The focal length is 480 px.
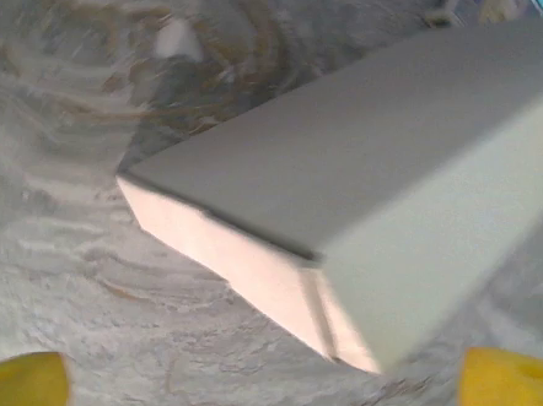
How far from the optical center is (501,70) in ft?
0.527

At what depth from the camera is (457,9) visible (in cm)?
27.2

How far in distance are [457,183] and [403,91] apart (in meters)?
0.067

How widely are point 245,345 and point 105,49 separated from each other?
0.527ft

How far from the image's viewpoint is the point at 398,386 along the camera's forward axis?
1.098 feet

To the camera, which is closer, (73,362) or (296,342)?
(73,362)

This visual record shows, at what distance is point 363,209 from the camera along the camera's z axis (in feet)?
0.341

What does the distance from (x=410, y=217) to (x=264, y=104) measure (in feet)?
0.446

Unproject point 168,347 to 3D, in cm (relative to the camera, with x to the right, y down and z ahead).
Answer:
(-4.9, 6.9, 23.0)

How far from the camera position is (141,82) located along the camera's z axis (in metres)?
0.200

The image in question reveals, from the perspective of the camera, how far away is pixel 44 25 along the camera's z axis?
17.6cm

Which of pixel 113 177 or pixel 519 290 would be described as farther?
pixel 519 290

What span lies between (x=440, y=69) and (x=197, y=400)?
0.632 ft

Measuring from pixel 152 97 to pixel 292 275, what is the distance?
0.429 feet

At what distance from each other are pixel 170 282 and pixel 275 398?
0.102 metres

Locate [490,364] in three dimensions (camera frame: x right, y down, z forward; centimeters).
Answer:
(3.7, 2.8, 8.3)

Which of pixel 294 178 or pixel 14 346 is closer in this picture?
pixel 294 178

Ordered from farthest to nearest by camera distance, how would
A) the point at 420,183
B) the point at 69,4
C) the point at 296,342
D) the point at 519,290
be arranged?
the point at 519,290, the point at 296,342, the point at 69,4, the point at 420,183

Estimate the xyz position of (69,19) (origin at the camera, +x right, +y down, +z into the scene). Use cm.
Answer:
(-7.7, -7.1, 18.0)

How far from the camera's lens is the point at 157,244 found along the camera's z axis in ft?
0.713

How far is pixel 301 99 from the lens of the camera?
0.691ft

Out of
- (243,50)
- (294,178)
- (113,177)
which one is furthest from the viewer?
(243,50)

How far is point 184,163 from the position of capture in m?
0.178
